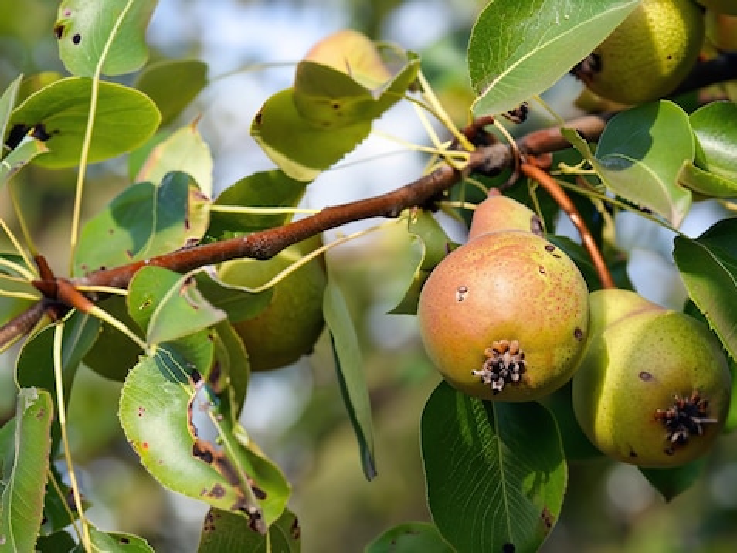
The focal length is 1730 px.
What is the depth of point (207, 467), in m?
0.538
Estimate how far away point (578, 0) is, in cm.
56.1
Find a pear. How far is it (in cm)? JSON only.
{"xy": [506, 312], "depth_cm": 53.0}
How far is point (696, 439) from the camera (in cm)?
56.4
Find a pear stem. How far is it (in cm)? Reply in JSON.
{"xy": [570, 215], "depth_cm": 62.3}
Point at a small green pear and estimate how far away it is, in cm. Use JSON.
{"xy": [649, 382], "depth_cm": 56.1}
